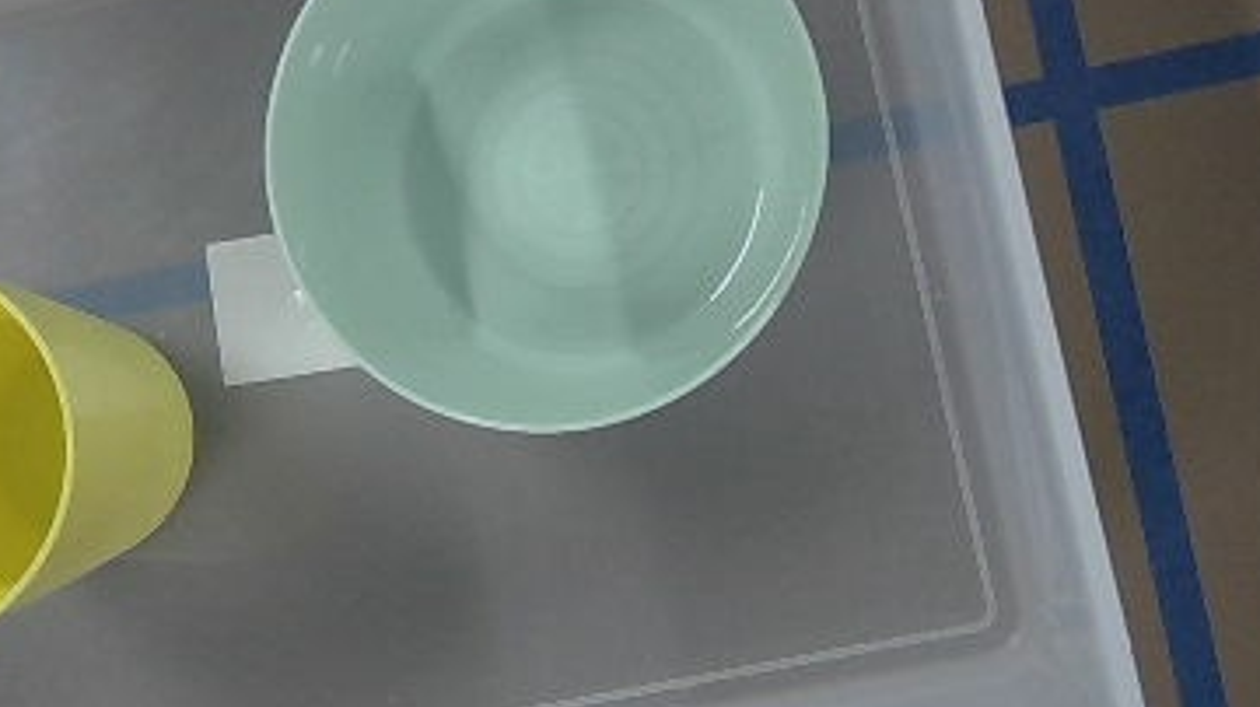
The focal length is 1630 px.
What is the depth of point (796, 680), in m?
0.373
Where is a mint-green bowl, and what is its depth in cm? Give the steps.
Location: (551, 113)
Opposite edges: (267, 145), (824, 145)
Span in pixels = 824 - 267 = 557 px
Actual span ~ 12.1 cm
Depth = focal length * actual span / span in pixels = 1630 * 12.1 / 557 = 35.4 cm
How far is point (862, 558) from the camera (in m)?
0.373
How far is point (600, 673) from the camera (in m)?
0.379
